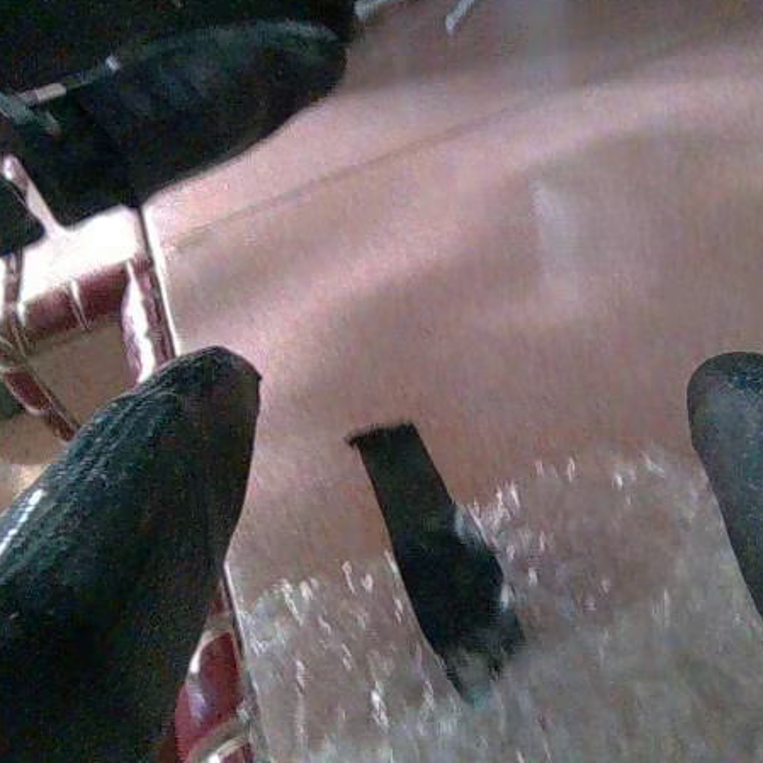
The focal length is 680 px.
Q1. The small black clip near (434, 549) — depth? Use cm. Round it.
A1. In this image, the depth of the small black clip near (434, 549) is roughly 13 cm.

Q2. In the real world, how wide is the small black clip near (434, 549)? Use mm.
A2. The width of the small black clip near (434, 549) is 17 mm.

